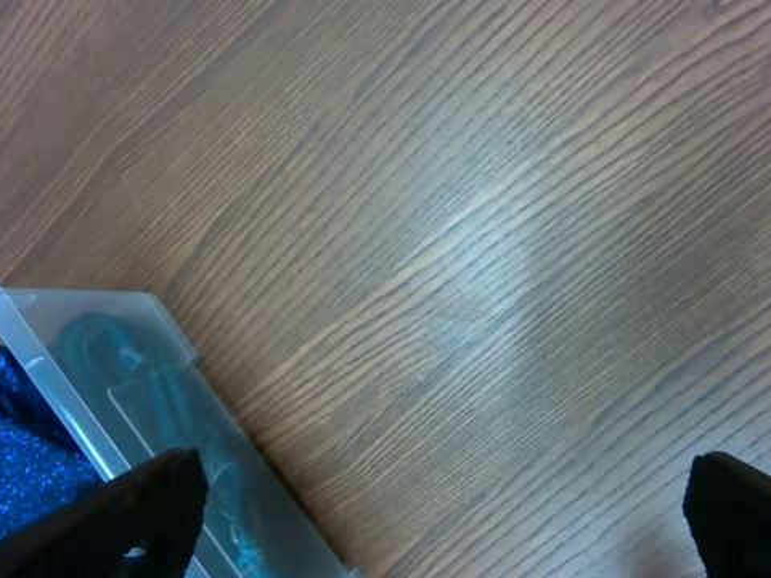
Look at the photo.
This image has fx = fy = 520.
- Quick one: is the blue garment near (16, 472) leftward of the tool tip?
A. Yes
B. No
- A. Yes
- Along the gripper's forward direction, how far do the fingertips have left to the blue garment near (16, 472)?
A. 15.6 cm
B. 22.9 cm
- A. 15.6 cm
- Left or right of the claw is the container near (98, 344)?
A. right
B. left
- B. left
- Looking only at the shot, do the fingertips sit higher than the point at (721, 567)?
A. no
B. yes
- B. yes
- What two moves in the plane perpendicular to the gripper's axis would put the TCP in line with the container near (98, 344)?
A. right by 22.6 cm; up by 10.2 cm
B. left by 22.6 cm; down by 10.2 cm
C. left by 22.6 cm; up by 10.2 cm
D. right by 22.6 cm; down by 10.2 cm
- B. left by 22.6 cm; down by 10.2 cm
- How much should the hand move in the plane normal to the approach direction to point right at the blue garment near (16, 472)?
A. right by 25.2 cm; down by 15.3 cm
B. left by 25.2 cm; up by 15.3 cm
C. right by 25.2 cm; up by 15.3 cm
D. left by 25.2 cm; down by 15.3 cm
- D. left by 25.2 cm; down by 15.3 cm
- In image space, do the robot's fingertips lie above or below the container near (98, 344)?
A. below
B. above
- A. below
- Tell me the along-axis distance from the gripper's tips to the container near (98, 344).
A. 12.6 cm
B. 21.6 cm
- B. 21.6 cm
